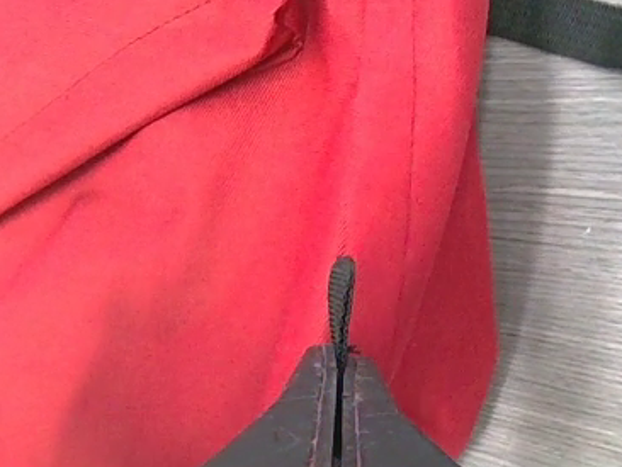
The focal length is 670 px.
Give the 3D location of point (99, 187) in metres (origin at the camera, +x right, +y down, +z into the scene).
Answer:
(-0.081, -0.017, 0.263)

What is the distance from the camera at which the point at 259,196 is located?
23.4 cm

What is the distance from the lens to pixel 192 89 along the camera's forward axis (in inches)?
9.59

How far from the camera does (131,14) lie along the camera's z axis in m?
0.258

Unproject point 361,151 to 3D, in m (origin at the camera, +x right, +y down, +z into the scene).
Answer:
(0.015, -0.023, 0.196)

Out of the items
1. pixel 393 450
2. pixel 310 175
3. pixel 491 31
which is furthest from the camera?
pixel 491 31

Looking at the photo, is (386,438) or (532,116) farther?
(532,116)

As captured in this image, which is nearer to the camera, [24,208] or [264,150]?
[264,150]

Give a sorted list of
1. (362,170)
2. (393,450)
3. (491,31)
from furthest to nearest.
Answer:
(491,31), (362,170), (393,450)

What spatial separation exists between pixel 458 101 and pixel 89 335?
151 mm

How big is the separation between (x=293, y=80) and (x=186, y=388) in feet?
0.369

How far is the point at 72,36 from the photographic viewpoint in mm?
272

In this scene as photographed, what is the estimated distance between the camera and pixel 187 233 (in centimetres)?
23.9

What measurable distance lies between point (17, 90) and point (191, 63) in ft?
0.276

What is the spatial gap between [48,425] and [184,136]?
11.5 centimetres

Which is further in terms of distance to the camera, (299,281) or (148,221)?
(148,221)

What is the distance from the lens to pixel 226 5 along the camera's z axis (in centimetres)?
23.8

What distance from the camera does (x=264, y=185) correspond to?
0.768 ft

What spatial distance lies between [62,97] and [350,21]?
0.387 ft

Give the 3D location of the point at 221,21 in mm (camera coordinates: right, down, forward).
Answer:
(-30, -73, 238)

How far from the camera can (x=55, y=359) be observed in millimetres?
244

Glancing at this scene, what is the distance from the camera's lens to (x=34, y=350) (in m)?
0.249

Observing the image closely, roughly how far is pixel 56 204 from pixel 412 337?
16.2cm
